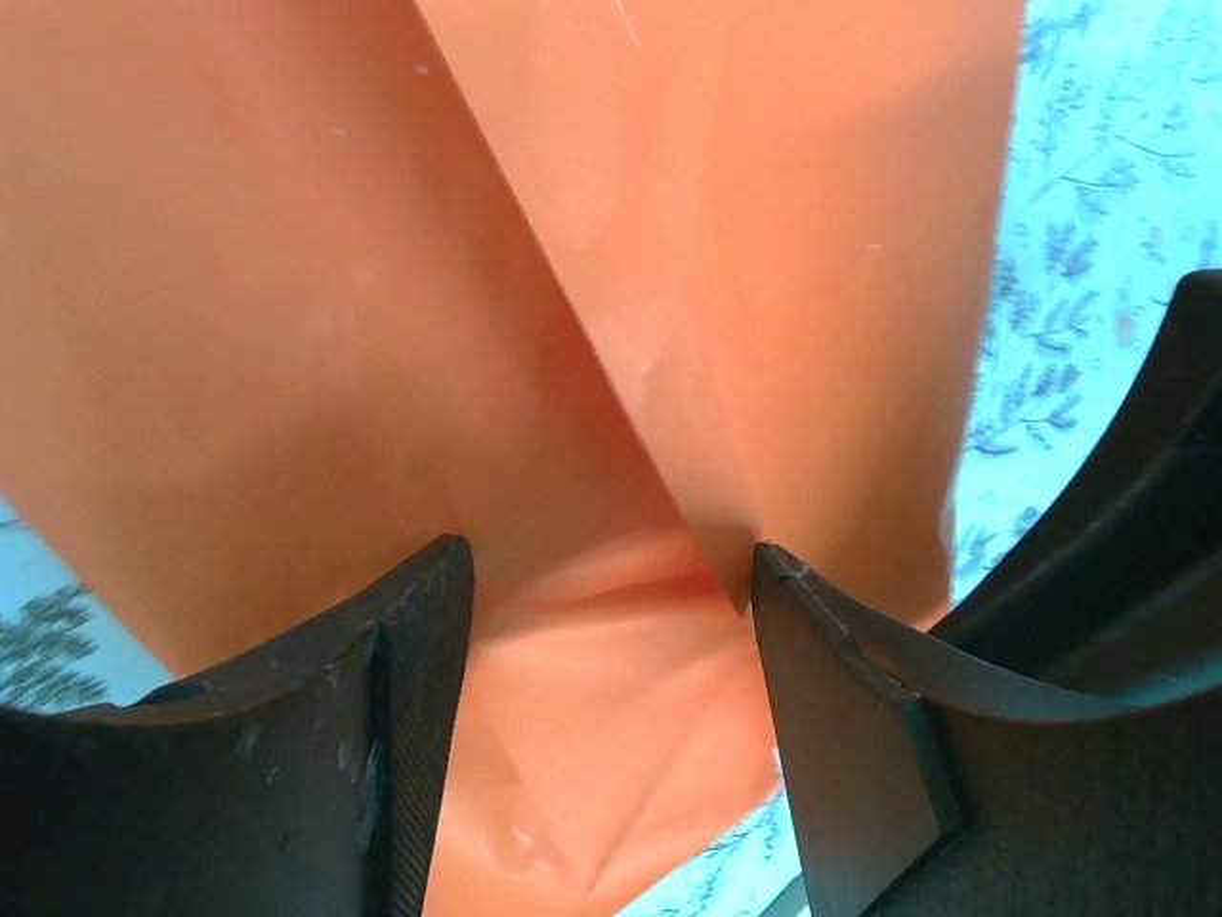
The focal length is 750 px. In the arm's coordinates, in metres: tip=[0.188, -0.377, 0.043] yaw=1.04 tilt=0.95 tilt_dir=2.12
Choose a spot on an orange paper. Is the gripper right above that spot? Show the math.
Orange paper: pixel (600, 291)
Spot straight below the gripper: (571, 542)
Gap right in the image: about 0.002 m
Gap up in the image: about 0.053 m
Image right, in the arm's axes = (cos(yaw), sin(yaw)) = (cos(1.04), sin(1.04)) = (0.506, 0.862)
Image up, in the arm's axes = (-sin(yaw), cos(yaw)) = (-0.862, 0.506)
Move = gap right * image right + gap up * image up = 0.002 * (0.506, 0.862) + 0.053 * (-0.862, 0.506) = (-0.045, 0.029) m
Target = tip + move = (0.188, -0.377) + (-0.045, 0.029) = (0.143, -0.348) m
Distance to move = sqrt((-0.045)^2 + 0.029^2) = 0.054 m
Lined up (within 0.02 m)? 0.054 >= 0.02, so no
